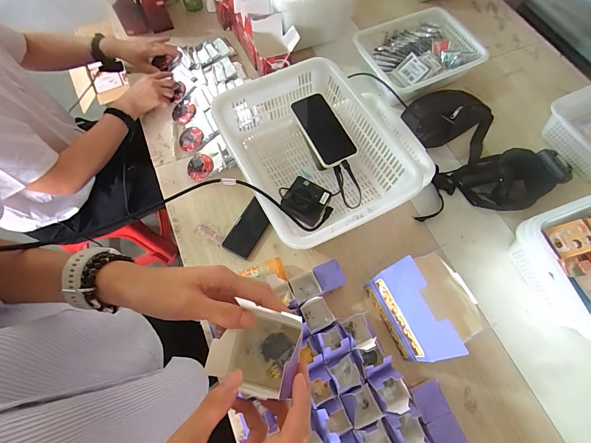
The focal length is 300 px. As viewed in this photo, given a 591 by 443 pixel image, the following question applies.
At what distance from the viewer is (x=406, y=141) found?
69.4 cm

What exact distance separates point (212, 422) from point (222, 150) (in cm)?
72.9

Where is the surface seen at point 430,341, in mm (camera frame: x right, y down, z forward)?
(242, 215, 543)

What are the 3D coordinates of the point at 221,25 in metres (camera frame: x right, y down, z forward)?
(-0.259, -0.691, 1.067)

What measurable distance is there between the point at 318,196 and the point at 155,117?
2.086ft

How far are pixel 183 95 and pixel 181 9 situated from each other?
1.479 feet

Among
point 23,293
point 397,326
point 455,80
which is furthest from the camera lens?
point 455,80

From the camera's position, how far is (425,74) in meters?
0.89

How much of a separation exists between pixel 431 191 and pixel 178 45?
90.8 cm

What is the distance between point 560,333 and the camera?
693 mm

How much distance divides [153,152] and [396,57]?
30.90 inches

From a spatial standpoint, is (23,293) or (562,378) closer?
(23,293)

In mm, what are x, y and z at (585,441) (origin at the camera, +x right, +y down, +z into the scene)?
(594, 450, 617)

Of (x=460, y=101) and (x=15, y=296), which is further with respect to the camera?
(x=460, y=101)

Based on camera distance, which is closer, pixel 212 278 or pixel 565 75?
pixel 212 278

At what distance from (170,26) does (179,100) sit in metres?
0.33

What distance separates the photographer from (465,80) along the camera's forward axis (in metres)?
0.99

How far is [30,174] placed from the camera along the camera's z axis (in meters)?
0.67

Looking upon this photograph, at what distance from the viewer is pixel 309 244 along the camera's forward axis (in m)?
0.47

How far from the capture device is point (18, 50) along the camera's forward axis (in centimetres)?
84.1

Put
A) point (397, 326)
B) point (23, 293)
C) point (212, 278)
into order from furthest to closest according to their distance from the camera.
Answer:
point (397, 326), point (23, 293), point (212, 278)

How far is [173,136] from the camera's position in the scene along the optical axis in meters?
0.89

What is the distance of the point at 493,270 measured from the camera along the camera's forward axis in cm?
74.9
